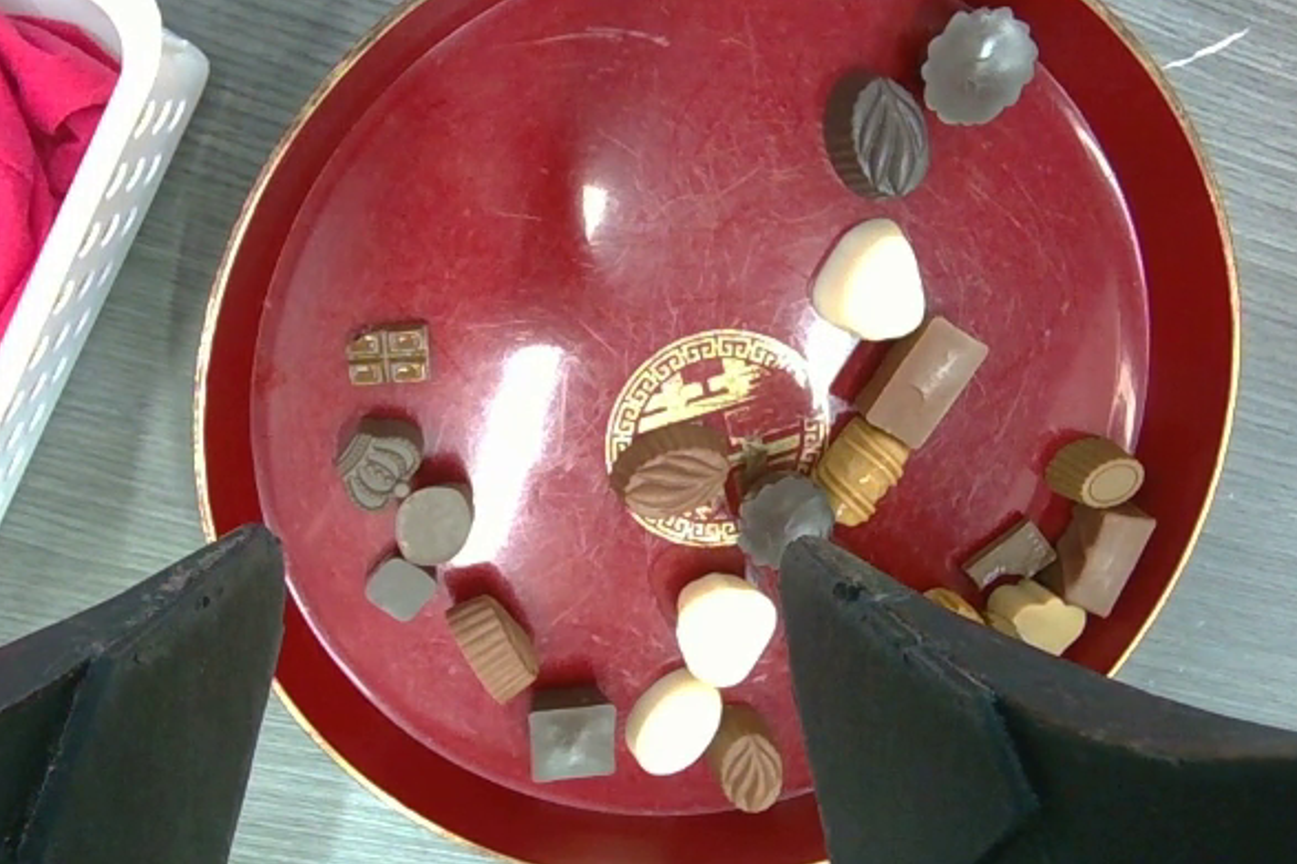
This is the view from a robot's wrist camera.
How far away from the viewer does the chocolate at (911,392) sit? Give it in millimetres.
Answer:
approximately 279mm
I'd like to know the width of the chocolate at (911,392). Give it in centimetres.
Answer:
approximately 2.4cm
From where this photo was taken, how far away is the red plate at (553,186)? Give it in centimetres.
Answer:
approximately 26.8cm
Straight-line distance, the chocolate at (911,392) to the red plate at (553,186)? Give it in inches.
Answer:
approximately 4.7in
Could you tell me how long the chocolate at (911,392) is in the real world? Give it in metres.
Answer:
approximately 0.036m
